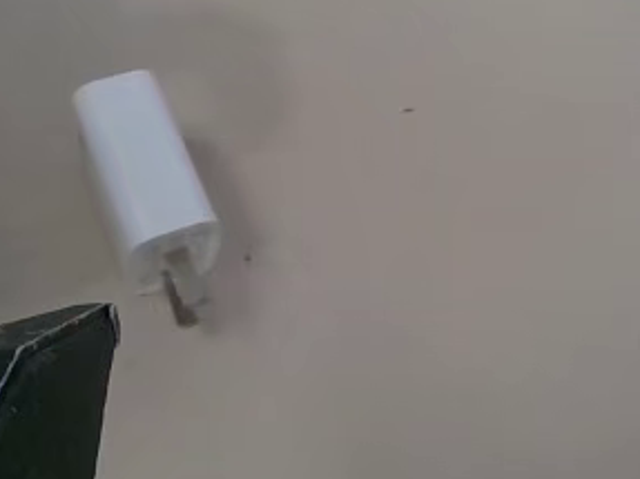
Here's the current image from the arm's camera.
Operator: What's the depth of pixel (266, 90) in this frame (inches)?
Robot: about 11.0in
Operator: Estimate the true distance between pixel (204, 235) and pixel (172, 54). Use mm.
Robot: about 81mm
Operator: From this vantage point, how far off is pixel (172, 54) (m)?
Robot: about 0.277m
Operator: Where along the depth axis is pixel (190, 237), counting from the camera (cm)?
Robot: about 22.1cm
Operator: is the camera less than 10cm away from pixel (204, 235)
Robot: no
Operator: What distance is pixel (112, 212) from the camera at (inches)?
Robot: about 8.8in
